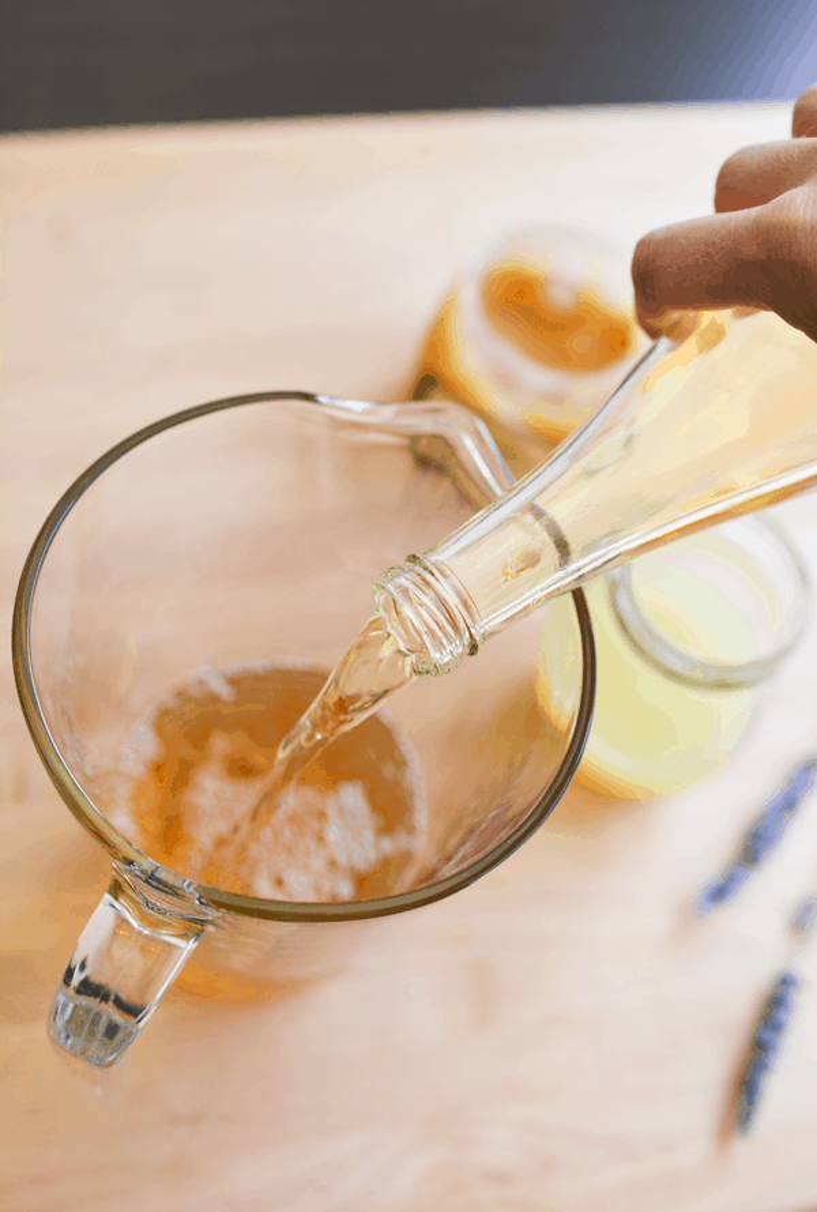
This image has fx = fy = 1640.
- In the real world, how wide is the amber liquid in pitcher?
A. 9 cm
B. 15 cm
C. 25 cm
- A
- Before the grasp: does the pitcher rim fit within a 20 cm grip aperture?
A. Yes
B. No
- A
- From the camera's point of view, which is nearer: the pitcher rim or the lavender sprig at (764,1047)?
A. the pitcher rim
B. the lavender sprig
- A
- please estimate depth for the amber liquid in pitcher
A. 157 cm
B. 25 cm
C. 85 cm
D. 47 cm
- D
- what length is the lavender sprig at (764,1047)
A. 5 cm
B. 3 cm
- A
